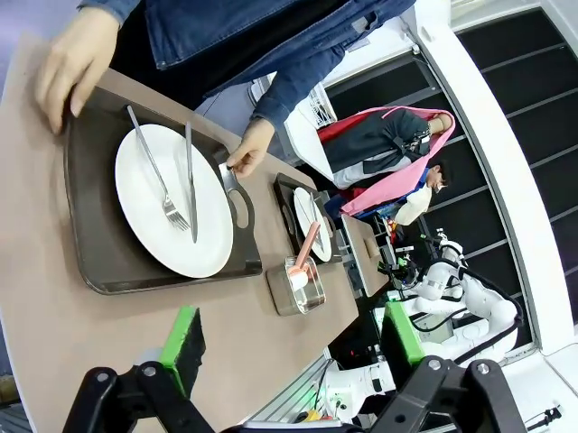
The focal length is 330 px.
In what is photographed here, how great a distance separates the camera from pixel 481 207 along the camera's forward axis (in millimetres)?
4161

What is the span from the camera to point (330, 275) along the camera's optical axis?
3.551 ft

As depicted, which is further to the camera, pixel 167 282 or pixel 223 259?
pixel 223 259

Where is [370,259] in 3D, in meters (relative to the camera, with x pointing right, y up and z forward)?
(0.649, -0.298, 2.523)

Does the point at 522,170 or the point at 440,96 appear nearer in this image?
the point at 522,170

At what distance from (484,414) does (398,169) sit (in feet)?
7.124

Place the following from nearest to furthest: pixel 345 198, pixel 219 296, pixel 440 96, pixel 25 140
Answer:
pixel 25 140, pixel 219 296, pixel 345 198, pixel 440 96

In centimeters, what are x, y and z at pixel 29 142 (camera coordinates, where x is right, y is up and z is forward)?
(-29.8, 9.0, 28.6)

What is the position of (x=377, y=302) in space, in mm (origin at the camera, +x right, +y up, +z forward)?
(644, -589, 2277)

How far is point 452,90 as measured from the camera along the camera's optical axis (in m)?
4.250

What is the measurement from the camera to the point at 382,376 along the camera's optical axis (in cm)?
98.9

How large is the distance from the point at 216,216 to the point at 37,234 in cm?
33.0

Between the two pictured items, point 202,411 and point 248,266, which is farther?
point 248,266

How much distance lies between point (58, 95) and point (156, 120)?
0.738 feet

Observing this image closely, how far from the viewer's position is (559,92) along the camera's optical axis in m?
3.514

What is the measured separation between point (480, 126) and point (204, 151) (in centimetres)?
468.2

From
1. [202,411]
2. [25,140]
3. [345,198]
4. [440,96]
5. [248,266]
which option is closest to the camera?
[25,140]

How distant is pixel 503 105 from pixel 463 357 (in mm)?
4603

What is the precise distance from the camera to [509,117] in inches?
153.18

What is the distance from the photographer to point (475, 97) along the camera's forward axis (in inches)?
161.30

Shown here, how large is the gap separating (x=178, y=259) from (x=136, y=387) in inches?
14.33

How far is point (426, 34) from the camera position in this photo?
14.468 ft

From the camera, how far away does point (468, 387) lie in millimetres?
93
